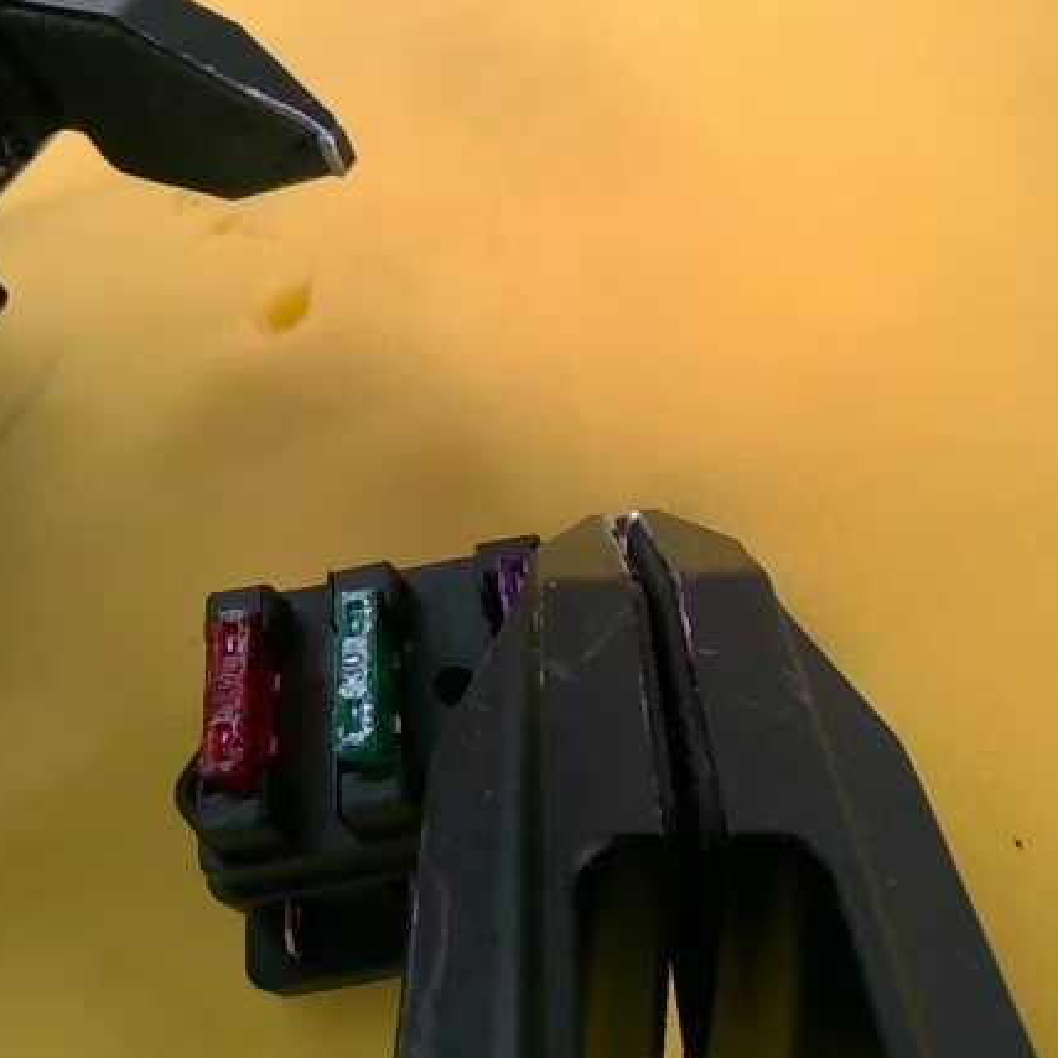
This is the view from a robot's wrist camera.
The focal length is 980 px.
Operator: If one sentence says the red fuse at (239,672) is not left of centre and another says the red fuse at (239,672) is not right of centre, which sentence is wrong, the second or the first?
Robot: The first
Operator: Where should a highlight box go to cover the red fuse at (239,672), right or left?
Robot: Left
